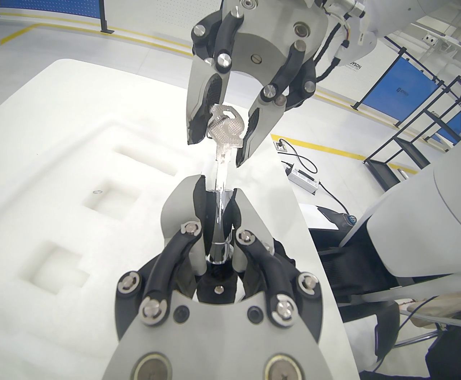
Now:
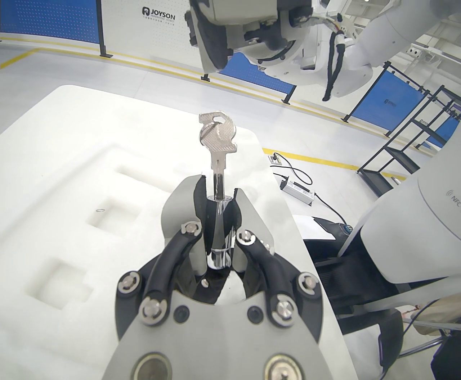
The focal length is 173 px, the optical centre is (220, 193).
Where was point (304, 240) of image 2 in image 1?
[309, 229]
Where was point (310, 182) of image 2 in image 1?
[315, 171]
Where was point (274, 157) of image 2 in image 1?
[280, 144]
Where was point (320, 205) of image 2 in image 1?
[324, 194]
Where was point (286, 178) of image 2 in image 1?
[290, 166]
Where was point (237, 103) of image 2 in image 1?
[243, 85]
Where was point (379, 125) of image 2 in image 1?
[390, 114]
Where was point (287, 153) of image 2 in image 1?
[293, 140]
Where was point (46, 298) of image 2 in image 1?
[40, 283]
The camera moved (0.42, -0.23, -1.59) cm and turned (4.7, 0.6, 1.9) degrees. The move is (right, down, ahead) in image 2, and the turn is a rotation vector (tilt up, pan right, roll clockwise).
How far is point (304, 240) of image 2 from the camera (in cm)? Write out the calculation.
In image 1: (309, 229)
Lens distortion: small
With the camera's turn undone = (309, 229) rotated by (-4.7, -0.6, -1.9) degrees = (310, 241)
Shift in x = 310 - 304 = 6 px, too small to triangulate
Depth: about 64.8 cm
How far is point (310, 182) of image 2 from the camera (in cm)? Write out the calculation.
In image 1: (315, 171)
Lens distortion: small
With the camera's turn undone = (315, 171) rotated by (-4.7, -0.6, -1.9) degrees = (311, 182)
Shift in x = 311 - 310 = 1 px, too small to triangulate
Depth: about 167.3 cm
